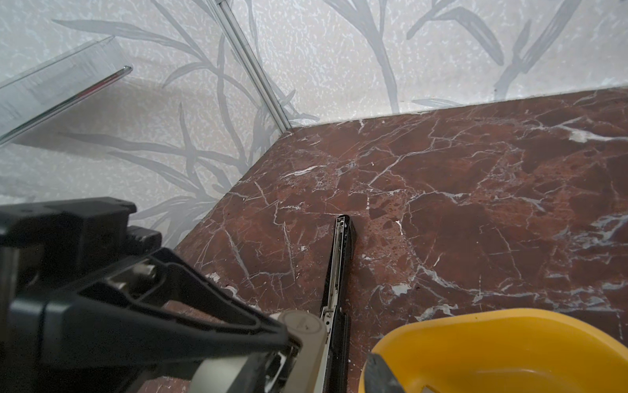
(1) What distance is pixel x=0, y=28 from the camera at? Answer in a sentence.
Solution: Measured from the camera, pixel x=0, y=28 is 47.8 cm away.
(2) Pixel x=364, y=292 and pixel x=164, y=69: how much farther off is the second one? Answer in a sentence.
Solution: Subtracting the depth of pixel x=364, y=292 from that of pixel x=164, y=69 gives 33.9 cm.
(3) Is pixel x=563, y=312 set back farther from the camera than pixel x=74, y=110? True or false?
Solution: False
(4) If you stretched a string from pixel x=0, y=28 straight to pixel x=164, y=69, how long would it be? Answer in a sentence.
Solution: Pixel x=0, y=28 and pixel x=164, y=69 sit about 26.1 cm from each other.
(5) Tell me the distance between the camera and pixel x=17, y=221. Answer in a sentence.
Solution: From the lens, pixel x=17, y=221 is about 7.9 cm away.
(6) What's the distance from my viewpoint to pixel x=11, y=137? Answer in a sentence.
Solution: The image puts pixel x=11, y=137 at a depth of 44.2 cm.
